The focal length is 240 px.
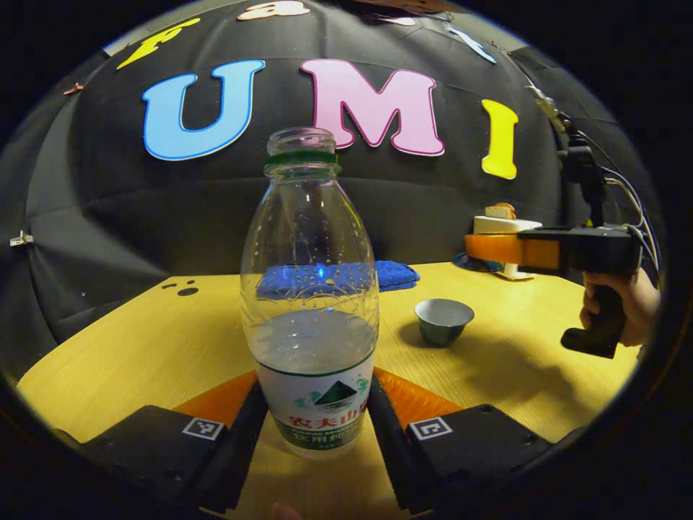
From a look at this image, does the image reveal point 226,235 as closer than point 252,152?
No

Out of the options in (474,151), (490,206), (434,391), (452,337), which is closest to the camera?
(434,391)

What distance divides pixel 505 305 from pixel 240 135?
0.68 metres

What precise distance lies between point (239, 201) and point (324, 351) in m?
0.50

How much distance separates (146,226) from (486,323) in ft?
2.61

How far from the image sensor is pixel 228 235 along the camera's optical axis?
0.52 m

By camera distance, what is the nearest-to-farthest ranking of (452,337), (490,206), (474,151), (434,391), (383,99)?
(434,391) < (452,337) < (383,99) < (474,151) < (490,206)

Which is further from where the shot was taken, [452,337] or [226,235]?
[226,235]

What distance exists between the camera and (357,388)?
0.10 m

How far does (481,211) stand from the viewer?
2.042ft

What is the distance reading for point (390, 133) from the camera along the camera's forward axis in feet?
1.54

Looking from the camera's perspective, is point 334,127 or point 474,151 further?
point 474,151

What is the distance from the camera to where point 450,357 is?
0.26m

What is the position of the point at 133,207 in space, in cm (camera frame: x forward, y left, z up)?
(40.5, 54.8, 16.4)

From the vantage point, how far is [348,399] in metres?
0.09

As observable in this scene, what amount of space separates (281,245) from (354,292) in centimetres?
3.5

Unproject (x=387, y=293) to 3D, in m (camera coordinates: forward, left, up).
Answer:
(0.471, -0.084, -0.077)

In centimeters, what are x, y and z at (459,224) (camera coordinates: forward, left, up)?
(63.0, -33.8, 11.7)

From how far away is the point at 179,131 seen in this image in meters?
0.35

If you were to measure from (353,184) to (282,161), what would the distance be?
457mm

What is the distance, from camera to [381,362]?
10.19 inches

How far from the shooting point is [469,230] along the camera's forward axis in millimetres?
647
